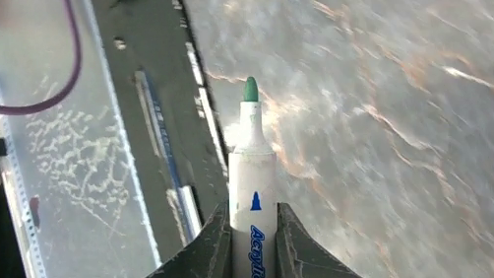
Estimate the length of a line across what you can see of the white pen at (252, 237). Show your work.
Actual size ≈ 1.1 cm
Edge pixels: (232, 238), (274, 237)
Size in pixels = √((274 - 232)² + (238 - 237)²) = 42 px
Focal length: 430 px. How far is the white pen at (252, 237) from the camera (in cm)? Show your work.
Depth = focal length · actual size / size in pixels = 430 · 1.1 / 42 = 11.3 cm
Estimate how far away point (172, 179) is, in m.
0.33
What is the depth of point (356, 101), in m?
0.20
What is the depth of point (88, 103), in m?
0.41
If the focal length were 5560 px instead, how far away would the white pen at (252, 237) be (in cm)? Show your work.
Depth = focal length · actual size / size in pixels = 5560 · 1.1 / 42 = 145.6 cm
